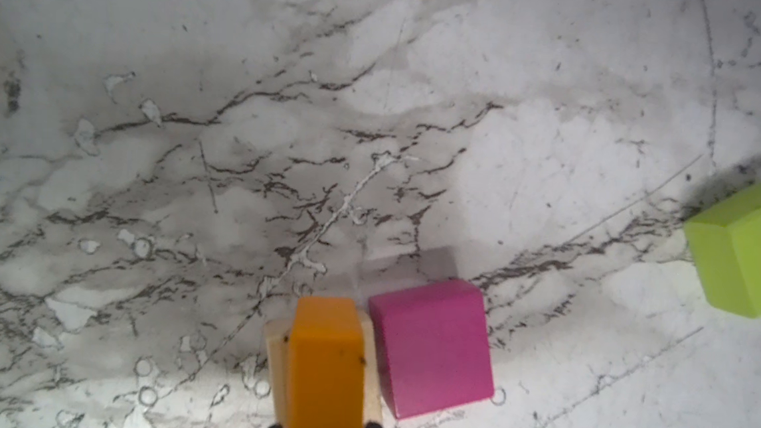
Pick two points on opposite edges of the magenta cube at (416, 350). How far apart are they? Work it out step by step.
Real size: about 3.1 cm
Endpoints: (379, 358), (487, 337)
Size in the image = sqrt((487 - 379)^2 + (358 - 337)^2) = 110 px
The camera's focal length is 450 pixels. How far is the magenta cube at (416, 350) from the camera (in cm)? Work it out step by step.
Depth = focal length * real size / size in the image = 450 * 3.1 / 110 = 12.7 cm
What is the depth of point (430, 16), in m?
0.134
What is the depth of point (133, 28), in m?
0.124
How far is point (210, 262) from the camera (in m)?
0.129
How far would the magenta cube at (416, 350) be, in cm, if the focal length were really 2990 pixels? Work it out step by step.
Depth = focal length * real size / size in the image = 2990 * 3.1 / 110 = 84.3 cm
